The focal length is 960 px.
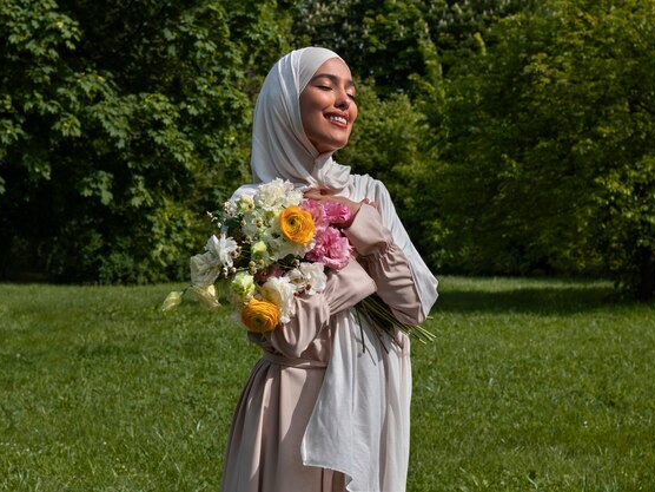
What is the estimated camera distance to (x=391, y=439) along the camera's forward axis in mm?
3132

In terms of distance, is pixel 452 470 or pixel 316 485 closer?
pixel 316 485

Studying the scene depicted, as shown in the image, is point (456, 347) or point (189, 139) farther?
point (189, 139)

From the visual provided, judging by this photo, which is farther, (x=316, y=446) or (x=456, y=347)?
(x=456, y=347)

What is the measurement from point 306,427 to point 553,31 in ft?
46.4

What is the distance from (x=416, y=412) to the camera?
24.2 feet

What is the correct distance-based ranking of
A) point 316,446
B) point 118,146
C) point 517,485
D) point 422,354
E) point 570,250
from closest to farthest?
point 316,446 < point 517,485 < point 422,354 < point 118,146 < point 570,250

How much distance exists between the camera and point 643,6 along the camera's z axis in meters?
14.8

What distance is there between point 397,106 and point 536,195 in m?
16.2

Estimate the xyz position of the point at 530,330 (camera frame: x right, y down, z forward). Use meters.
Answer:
(2.52, 1.05, 11.93)

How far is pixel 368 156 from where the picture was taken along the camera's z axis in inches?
1183

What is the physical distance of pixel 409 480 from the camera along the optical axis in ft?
18.5

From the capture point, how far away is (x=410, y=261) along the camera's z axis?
3.15 metres

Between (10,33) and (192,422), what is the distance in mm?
7166

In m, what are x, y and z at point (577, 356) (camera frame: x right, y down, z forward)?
(2.58, 1.14, 9.90)

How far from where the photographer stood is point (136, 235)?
14.6 m

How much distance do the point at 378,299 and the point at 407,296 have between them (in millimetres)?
117

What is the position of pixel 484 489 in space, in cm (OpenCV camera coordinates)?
(88, 136, 540)

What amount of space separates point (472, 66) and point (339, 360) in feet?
51.4

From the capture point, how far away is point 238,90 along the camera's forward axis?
14619 millimetres

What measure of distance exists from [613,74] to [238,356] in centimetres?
777

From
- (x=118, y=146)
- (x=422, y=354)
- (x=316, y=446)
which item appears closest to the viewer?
(x=316, y=446)

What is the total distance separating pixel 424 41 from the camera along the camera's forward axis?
106 ft
